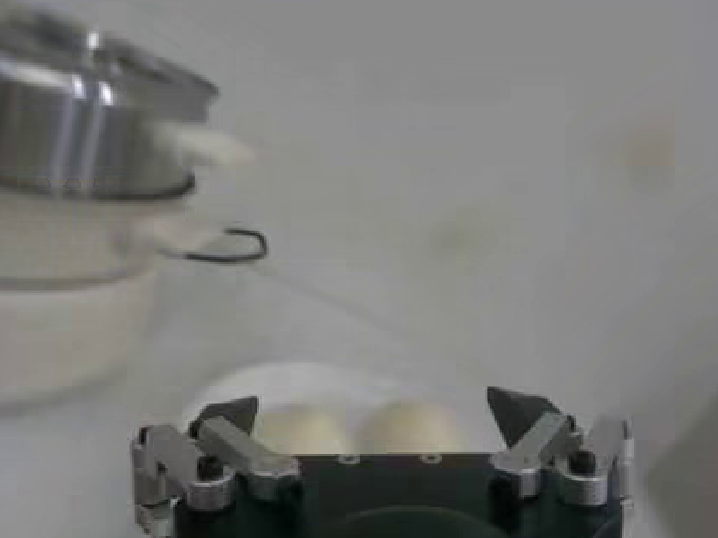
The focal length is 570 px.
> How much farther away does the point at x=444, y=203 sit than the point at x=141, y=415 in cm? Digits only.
29.8
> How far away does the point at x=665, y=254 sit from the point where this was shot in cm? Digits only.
65.0
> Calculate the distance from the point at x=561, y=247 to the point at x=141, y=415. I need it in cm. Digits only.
49.7
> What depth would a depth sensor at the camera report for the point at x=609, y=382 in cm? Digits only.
68.6
